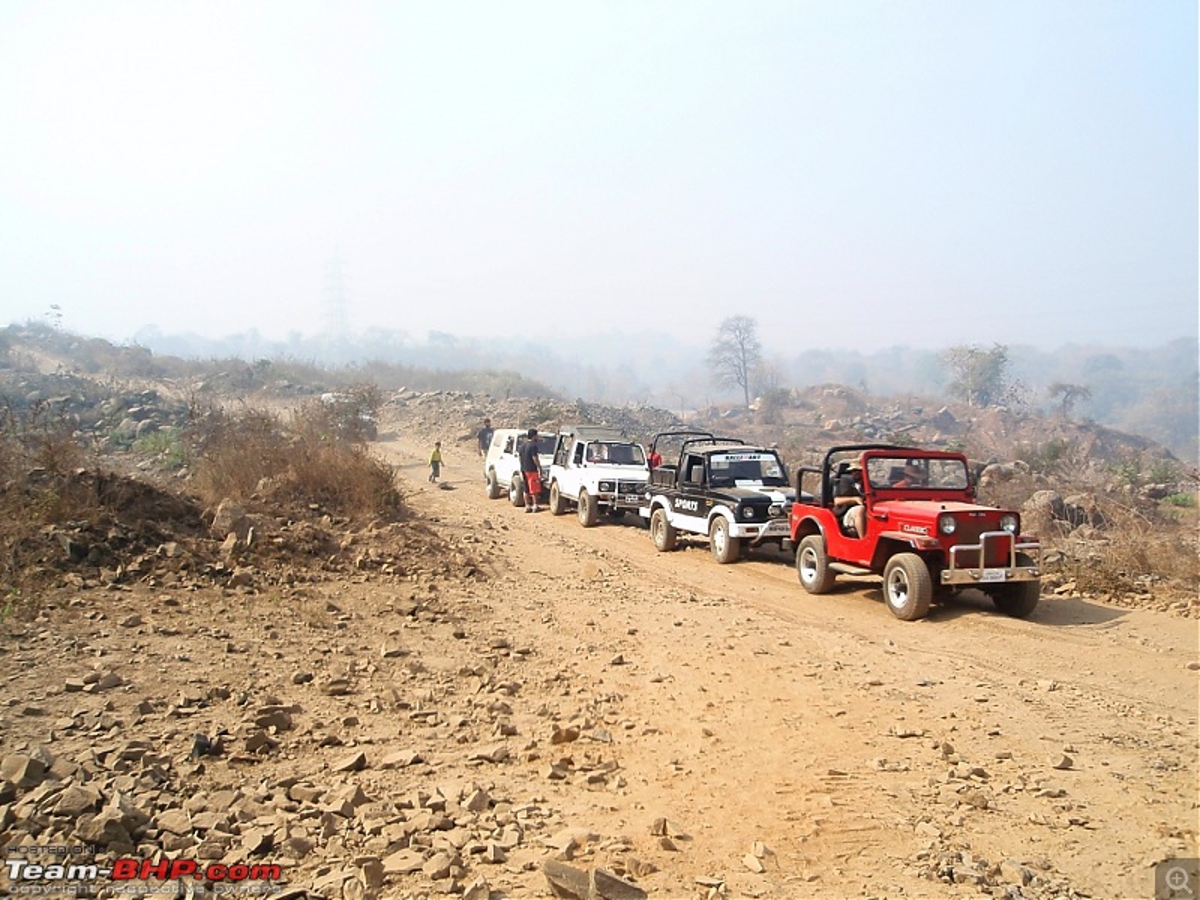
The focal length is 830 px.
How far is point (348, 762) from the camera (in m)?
5.12
